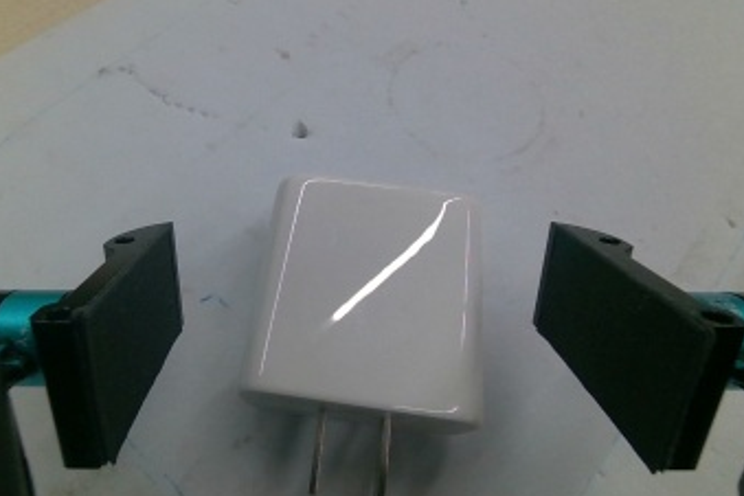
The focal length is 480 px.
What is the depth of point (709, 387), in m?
0.064
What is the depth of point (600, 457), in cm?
10.7
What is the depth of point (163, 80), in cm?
15.3
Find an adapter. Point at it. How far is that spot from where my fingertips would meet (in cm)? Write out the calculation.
Where the fingertips would meet: pixel (356, 277), depth ≈ 11.4 cm
Adapter: pixel (365, 350), depth ≈ 9.5 cm
Forward = object depth - fingertip depth = 9.5 - 11.4 = -1.9 cm
Right of the fingertips ≈ 0.0 cm
Down from the fingertips ≈ 1.3 cm
Total distance = √(forward² + right² + down²) = √((-1.9)² + 0.0² + 1.3²) = 2.3 cm
